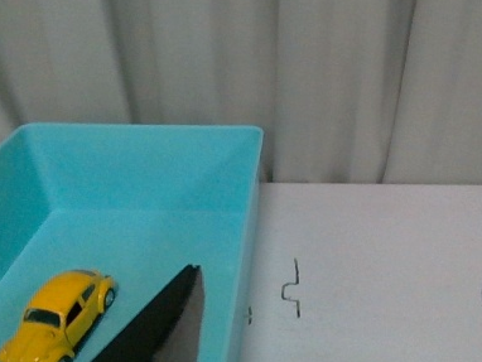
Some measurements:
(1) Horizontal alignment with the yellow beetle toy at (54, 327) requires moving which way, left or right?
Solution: left
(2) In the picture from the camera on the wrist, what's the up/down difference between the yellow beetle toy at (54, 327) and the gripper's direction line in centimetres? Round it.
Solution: 21 down
